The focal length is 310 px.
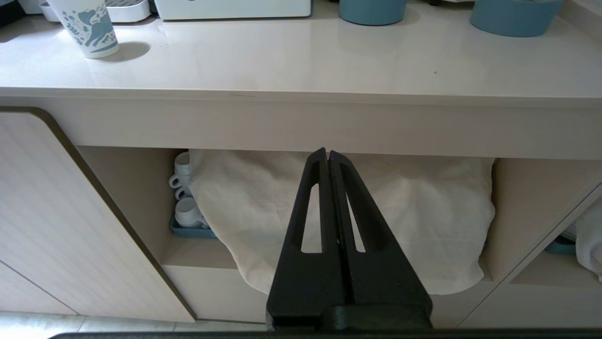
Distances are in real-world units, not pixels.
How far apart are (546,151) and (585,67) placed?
120mm

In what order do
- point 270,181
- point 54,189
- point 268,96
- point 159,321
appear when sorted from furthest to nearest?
point 159,321, point 270,181, point 54,189, point 268,96

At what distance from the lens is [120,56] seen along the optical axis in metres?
0.464

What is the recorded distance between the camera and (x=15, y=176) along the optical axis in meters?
0.527

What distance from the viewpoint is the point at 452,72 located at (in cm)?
40.8

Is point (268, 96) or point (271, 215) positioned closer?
point (268, 96)

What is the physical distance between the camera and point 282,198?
27.70 inches

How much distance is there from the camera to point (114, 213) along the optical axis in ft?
1.937

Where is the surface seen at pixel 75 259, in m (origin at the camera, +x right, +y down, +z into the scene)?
(-0.544, 0.215, 0.732)

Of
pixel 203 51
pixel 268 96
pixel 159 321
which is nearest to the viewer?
pixel 268 96

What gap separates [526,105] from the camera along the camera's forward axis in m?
0.371

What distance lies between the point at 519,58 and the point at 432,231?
398mm

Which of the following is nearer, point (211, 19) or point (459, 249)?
point (211, 19)

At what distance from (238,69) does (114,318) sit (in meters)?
1.052

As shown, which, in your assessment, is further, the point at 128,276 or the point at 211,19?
the point at 128,276

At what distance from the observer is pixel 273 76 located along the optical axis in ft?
1.343

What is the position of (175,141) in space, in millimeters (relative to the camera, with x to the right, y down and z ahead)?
(-189, -44, 458)

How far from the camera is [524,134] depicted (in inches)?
15.93

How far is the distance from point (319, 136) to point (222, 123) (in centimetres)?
13.6

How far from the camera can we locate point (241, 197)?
715mm

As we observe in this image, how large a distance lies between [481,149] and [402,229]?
296 mm

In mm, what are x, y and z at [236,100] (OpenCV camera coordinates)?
(-83, -90, 394)

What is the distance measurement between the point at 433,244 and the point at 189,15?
698 mm
